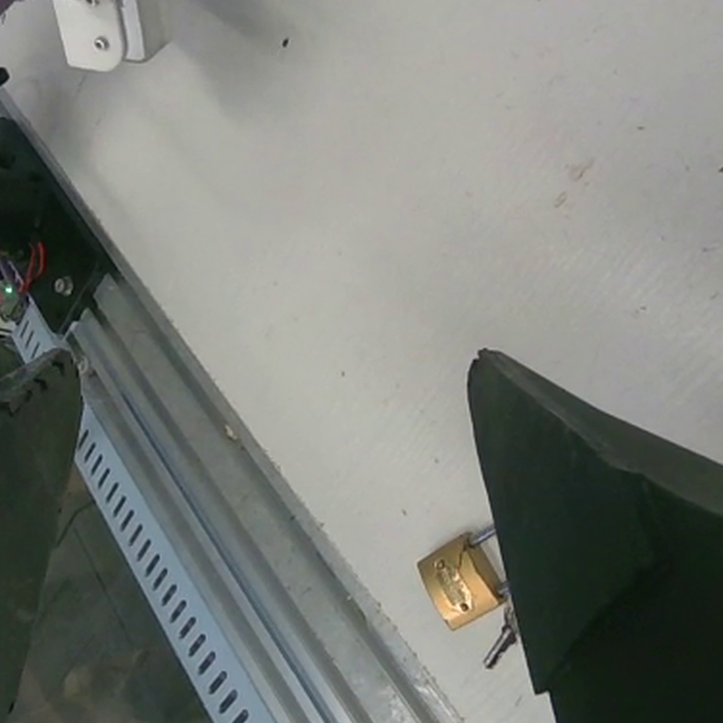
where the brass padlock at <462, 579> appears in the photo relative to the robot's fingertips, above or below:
below
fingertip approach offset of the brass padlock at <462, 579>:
1.6 cm
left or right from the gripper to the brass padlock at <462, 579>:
right
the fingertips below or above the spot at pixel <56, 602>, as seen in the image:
above
